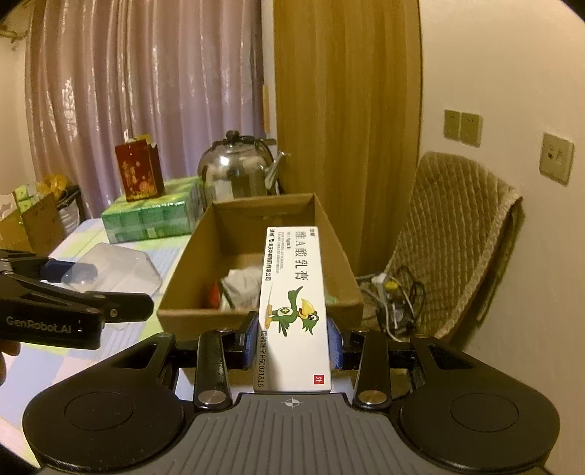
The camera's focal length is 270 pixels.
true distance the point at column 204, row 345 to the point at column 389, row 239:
1.036 m
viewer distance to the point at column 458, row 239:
0.610 m
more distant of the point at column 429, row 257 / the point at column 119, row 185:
The point at column 119, row 185
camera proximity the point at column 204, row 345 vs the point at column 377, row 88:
The point at column 204, row 345
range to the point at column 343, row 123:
0.783 m
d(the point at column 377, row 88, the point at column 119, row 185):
1.568 m
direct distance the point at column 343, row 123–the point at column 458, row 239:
0.488 m
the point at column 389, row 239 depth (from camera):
1.030 m
